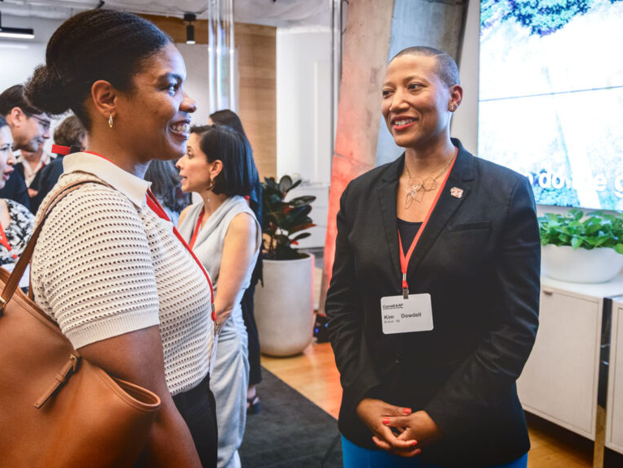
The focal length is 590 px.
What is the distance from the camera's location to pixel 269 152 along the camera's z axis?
665 centimetres

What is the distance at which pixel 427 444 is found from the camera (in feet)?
4.51

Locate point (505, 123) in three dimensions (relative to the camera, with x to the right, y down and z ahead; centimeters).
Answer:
(118, -67, 361)

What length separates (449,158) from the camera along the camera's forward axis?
1.53 meters

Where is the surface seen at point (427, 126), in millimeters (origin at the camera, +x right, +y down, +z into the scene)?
(287, -267, 1467)

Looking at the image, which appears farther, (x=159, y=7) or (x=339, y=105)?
(x=159, y=7)

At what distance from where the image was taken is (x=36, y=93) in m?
1.05

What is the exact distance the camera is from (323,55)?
7457mm

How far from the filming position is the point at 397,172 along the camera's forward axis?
61.4 inches

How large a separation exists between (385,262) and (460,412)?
0.38 m

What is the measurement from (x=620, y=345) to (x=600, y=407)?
294 millimetres

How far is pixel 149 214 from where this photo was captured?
0.97m

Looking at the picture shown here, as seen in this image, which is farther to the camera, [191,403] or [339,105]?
[339,105]

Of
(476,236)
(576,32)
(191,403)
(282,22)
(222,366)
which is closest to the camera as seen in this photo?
(191,403)

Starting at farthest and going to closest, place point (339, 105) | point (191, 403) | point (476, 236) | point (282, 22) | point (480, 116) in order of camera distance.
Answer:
point (282, 22) > point (339, 105) > point (480, 116) > point (476, 236) > point (191, 403)

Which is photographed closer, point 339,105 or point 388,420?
point 388,420

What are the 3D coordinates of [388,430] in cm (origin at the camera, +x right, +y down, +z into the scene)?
(18, 46, 137)

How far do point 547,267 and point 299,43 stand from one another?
15.7 feet

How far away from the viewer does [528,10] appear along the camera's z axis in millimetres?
3416

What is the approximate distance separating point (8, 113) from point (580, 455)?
156 inches

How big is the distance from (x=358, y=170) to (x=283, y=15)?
8.37ft

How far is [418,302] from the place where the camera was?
54.5 inches

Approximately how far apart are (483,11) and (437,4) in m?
0.37
